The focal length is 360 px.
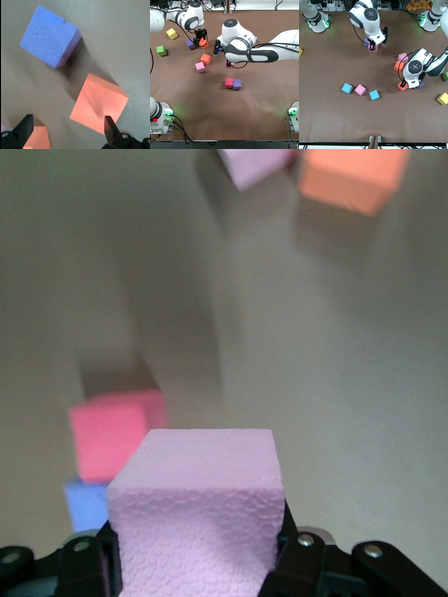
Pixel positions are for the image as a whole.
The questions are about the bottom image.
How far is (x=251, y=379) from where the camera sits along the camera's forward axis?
12.79 inches

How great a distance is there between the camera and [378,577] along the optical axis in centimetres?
9.4

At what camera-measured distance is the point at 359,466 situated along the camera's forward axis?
0.322 meters

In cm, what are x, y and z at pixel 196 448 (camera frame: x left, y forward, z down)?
(1.2, 15.2, 3.2)

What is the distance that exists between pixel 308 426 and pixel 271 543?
8.51 inches

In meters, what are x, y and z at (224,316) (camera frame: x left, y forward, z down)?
(-0.001, 0.321, -0.050)

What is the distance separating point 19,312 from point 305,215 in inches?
10.93

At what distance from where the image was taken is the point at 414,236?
29.5 centimetres

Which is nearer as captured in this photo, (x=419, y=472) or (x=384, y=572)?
(x=384, y=572)

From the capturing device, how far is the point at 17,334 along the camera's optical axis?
347mm

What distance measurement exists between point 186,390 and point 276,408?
3.25 inches

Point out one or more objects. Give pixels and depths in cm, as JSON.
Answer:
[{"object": "pink cube", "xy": [198, 508], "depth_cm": 11.5}, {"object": "red cube", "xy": [115, 433], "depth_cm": 28.2}]

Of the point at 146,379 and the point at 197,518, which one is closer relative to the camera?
the point at 197,518

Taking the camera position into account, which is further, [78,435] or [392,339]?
[392,339]

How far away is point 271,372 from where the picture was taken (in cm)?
32.2

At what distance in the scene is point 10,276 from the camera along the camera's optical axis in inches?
13.45

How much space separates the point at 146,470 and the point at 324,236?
0.840ft

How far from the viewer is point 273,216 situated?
12.06 inches
